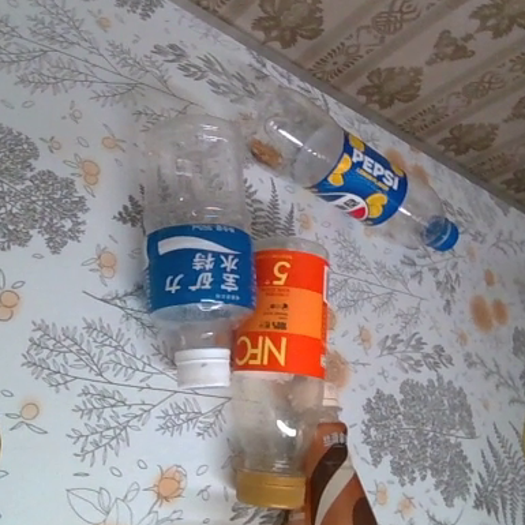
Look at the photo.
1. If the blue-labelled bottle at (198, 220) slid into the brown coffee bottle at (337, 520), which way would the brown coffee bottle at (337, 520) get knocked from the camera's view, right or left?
right
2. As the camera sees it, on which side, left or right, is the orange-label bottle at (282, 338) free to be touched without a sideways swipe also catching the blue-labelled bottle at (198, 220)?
right
